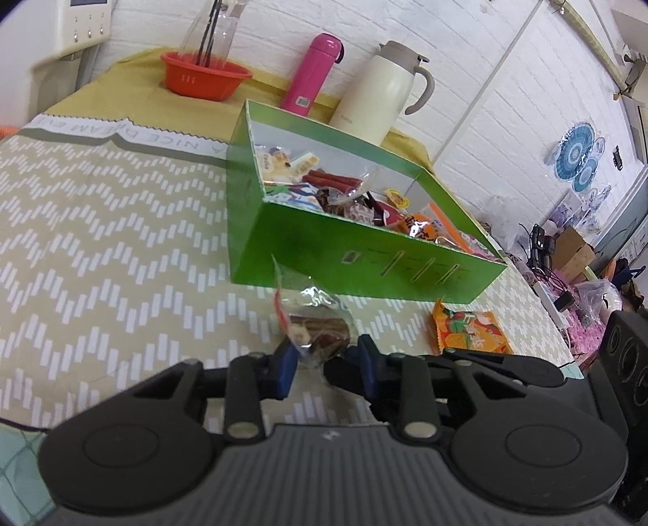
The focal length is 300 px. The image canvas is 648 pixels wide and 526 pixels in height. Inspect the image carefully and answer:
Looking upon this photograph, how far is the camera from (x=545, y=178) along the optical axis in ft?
3.38

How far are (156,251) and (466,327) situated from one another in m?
0.27

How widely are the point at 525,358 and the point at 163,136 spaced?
1.351ft

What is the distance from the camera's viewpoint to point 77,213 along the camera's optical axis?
15.9cm

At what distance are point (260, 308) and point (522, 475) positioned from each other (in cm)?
17.5

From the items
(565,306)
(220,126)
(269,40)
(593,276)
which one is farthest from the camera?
(593,276)

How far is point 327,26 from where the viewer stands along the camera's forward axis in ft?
1.66

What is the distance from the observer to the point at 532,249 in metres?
1.02

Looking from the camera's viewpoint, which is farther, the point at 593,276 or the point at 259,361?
the point at 593,276

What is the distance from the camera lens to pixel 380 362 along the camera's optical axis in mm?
107

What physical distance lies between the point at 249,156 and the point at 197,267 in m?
0.09

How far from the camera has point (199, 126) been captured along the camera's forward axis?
0.34 meters

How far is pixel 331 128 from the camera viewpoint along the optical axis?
34.1cm

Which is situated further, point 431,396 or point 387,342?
point 387,342

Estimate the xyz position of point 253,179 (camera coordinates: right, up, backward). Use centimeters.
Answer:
(-5.0, 5.6, -17.8)

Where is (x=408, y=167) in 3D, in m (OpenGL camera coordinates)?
(0.108, 0.149, -0.416)

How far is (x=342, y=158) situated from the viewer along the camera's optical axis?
0.38 m
